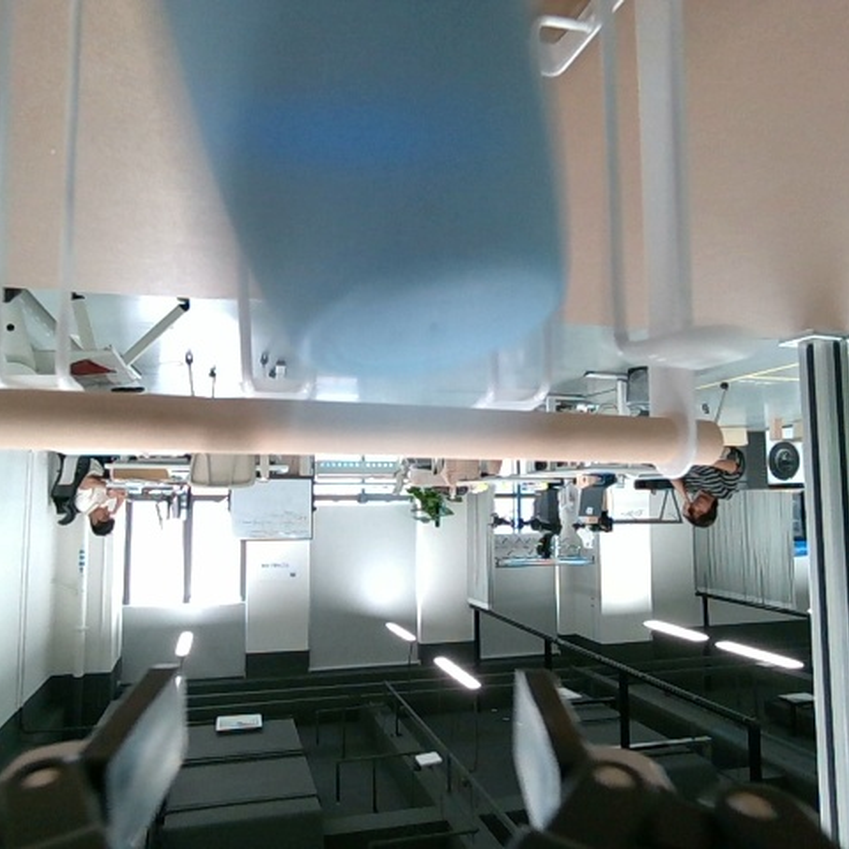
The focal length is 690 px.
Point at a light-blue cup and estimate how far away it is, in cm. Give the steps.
Position in the image: (372, 179)
Edge pixels: (222, 199), (553, 150)
Size in pixels = √((553 - 222)² + (199 - 150)²) = 335 px
Real size ≈ 5.9 cm
Depth = focal length · real size / size in pixels = 690 · 5.9 / 335 = 12.2 cm
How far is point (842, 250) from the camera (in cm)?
52.0
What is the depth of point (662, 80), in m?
0.187
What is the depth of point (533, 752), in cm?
13.1
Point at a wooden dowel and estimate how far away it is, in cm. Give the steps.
Position in the image: (248, 420)
Edge pixels: (254, 453), (256, 398)
Size in pixels = √((256 - 254)² + (453 - 398)²) = 55 px
Real size ≈ 1.3 cm
Depth = focal length · real size / size in pixels = 690 · 1.3 / 55 = 16.3 cm
